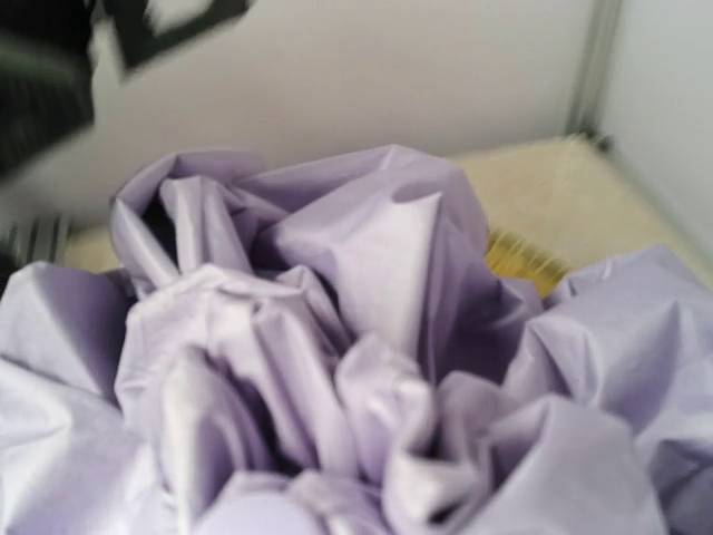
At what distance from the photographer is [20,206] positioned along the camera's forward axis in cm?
63.1

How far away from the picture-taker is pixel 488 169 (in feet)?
2.350

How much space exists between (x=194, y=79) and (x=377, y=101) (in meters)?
0.220

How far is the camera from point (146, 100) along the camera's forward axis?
59.2cm

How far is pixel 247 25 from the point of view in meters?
0.571

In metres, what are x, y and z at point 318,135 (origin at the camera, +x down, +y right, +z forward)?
(-0.162, -0.040, 0.685)

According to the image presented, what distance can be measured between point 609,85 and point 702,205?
8.10 inches

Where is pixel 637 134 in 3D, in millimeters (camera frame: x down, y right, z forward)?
(-170, 365, 667)

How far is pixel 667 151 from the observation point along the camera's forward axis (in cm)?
62.3

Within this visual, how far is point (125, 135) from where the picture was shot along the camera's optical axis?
0.610 m

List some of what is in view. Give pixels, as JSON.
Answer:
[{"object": "folds", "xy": [369, 334]}]

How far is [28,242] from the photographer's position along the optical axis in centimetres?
65.2

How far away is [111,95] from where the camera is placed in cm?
57.9

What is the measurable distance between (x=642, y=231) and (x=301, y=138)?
42.5cm

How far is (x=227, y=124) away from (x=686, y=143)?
1.750 feet
